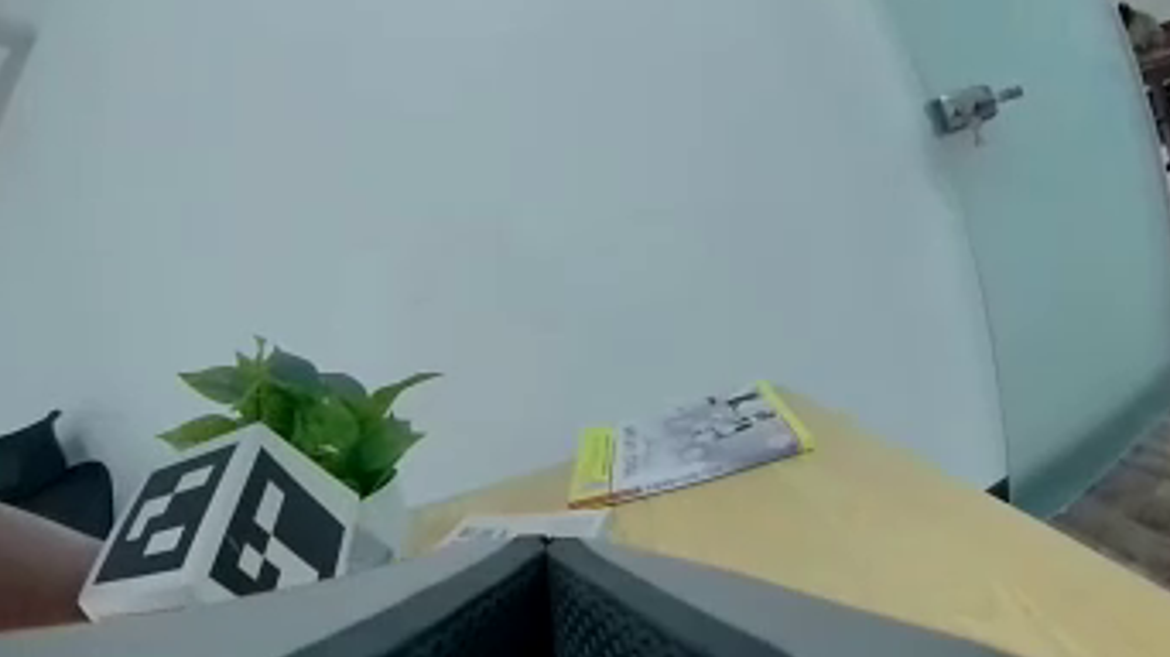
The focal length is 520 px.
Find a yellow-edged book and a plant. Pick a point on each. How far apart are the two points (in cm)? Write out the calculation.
Yellow-edged book: pixel (692, 439), depth ≈ 58.6 cm
Plant: pixel (306, 415), depth ≈ 46.2 cm
Offset across the image ≈ 40.3 cm
Depth offset = 58.6 - 46.2 = 12.4 cm
Straight-line distance = sqrt(offset across the image^2 + depth offset^2) = sqrt(40.3^2 + 12.4^2) = 42.2 cm
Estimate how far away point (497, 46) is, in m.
0.96
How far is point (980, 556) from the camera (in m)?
0.27
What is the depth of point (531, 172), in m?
0.97
